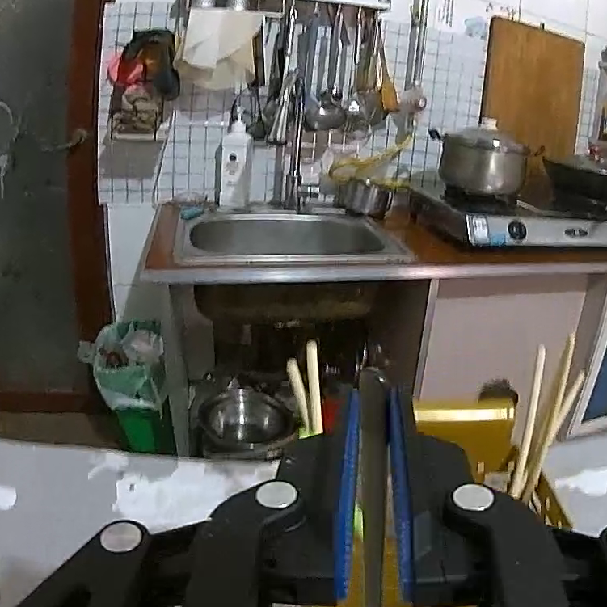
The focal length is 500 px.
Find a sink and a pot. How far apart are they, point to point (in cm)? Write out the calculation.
Sink: at (284, 240), depth ≈ 115.9 cm
Pot: at (482, 163), depth ≈ 124.9 cm
Gap in the image plane ≈ 53.3 cm
Depth gap = 124.9 - 115.9 = 9.0 cm
Straight-line distance = √(gap in the image plane² + depth gap²) = √(53.3² + 9.0²) = 54.1 cm
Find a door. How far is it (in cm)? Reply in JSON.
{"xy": [26, 127], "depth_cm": 116.8}
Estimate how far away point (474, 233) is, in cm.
115.8
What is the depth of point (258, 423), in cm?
124.5
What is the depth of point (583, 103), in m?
1.728
